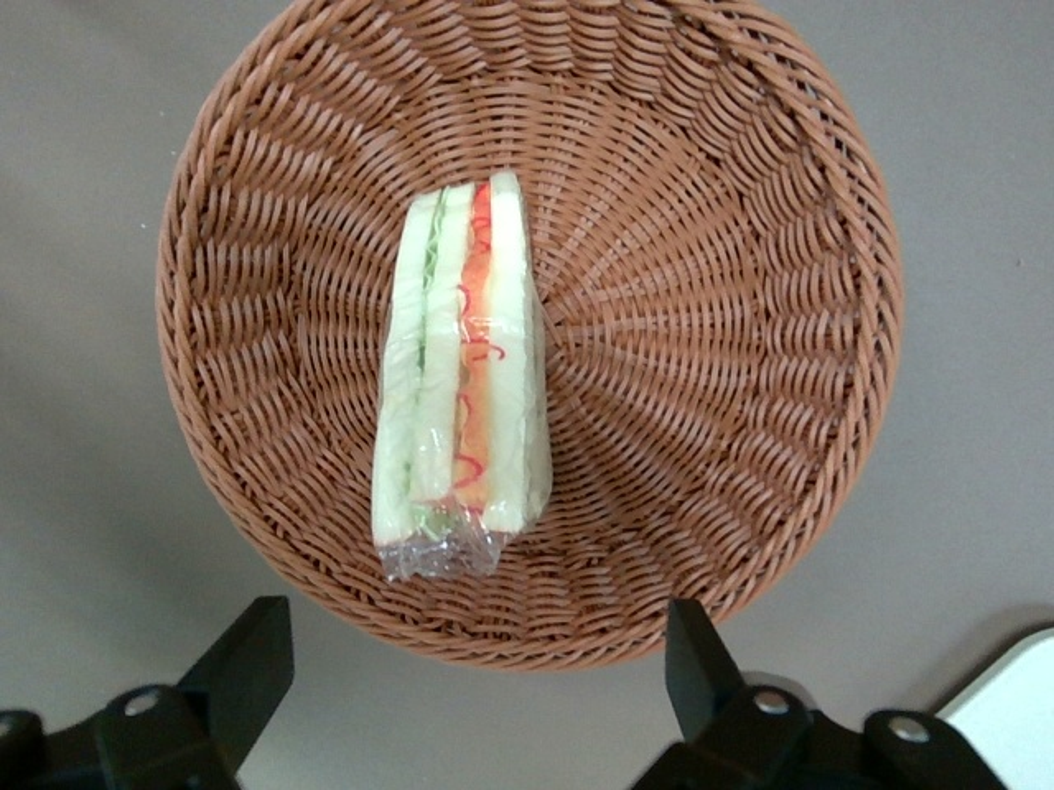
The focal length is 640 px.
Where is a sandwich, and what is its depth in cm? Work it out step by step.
Location: (460, 385)
Opposite edges: (378, 381), (544, 370)
Apparent size = sqrt((544 - 378)^2 + (381 - 370)^2) = 166 px
True size: about 5.8 cm
Distance from the camera = focal length * true size / apparent size = 640 * 5.8 / 166 = 22.4 cm
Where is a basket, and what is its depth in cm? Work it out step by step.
Location: (690, 246)
Opposite edges: (160, 334), (900, 334)
Apparent size = 900 - 160 = 740 px
True size: about 29.0 cm
Distance from the camera = focal length * true size / apparent size = 640 * 29.0 / 740 = 25.1 cm
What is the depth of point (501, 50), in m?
0.26
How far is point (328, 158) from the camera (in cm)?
27.7
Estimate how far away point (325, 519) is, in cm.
29.8
